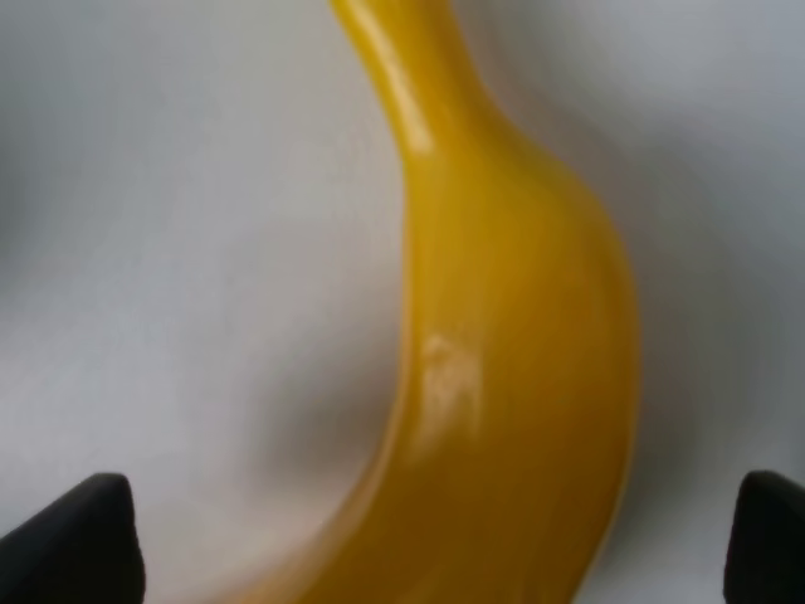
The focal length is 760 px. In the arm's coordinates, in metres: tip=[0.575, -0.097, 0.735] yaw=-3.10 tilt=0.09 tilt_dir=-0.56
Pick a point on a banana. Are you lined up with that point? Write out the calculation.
Banana: pixel (530, 378)
Going straight down, the gripper lands at: (429, 501)
Offset right in the image ≈ 0.015 m
Offset up in the image ≈ 0.021 m
Image right, in the arm's axes = (cos(yaw), sin(yaw)) = (cos(-3.10), sin(-3.10)) = (-0.999, -0.042)
Image up, in the arm's axes = (-sin(yaw), cos(yaw)) = (0.042, -0.999)
Move = offset right × image right + offset up × image up = 0.015 × (-0.999, -0.042) + 0.021 × (0.042, -0.999) = (-0.014, -0.022) m
Goal = tip + move = (0.575, -0.097) + (-0.014, -0.022) = (0.561, -0.119) m
Distance to move = √((-0.014)² + (-0.022)²) = 0.026 m
Lined up (within 0.02 m)? 0.026 ≥ 0.02, so no
